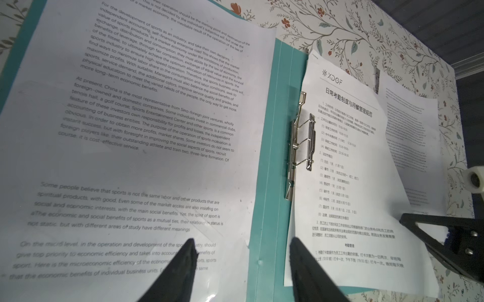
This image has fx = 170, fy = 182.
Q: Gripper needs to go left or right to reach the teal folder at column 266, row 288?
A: right
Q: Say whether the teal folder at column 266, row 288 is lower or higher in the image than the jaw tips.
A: lower
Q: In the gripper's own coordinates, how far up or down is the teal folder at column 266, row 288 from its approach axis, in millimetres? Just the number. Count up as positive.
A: -121
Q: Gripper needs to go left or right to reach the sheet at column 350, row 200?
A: right
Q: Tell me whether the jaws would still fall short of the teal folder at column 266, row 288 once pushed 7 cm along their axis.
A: no
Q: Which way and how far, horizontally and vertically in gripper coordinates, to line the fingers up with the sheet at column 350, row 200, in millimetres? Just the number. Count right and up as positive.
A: [165, -89]
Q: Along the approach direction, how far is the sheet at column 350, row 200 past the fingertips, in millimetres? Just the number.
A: 134
